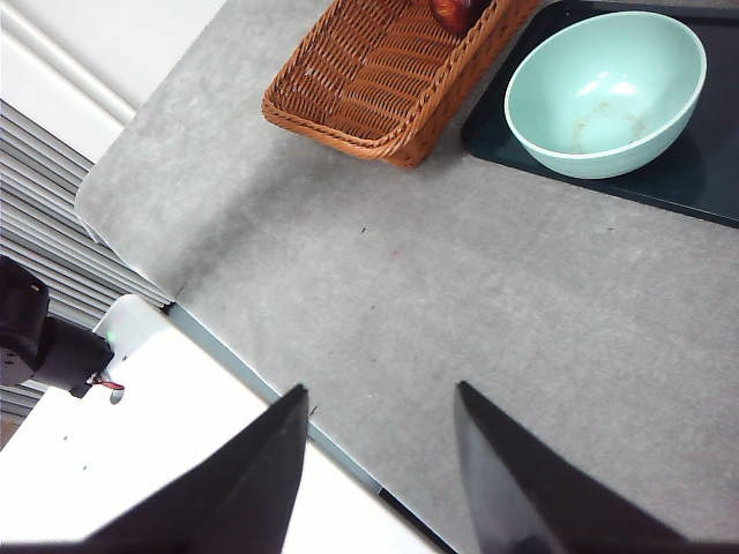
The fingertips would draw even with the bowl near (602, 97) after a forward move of 11.9 inches.
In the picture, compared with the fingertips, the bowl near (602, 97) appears higher.
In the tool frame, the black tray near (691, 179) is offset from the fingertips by 7.9 inches to the right, 0.3 inches up and 9.1 inches forward.
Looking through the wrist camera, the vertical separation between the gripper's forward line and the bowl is 2.2 inches up.
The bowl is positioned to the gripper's right.
